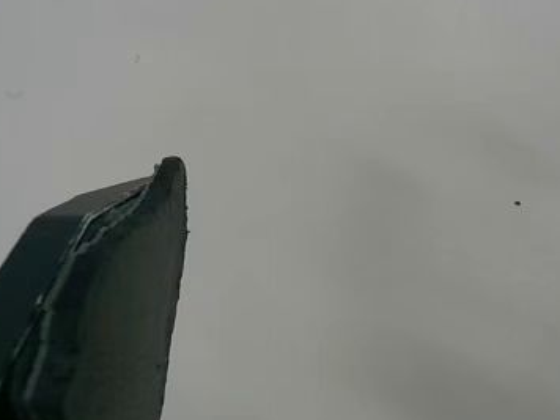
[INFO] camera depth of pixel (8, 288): 6.5 centimeters
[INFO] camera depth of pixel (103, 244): 6.9 centimeters
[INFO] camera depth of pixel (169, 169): 9.7 centimeters
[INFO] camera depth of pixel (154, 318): 8.2 centimeters
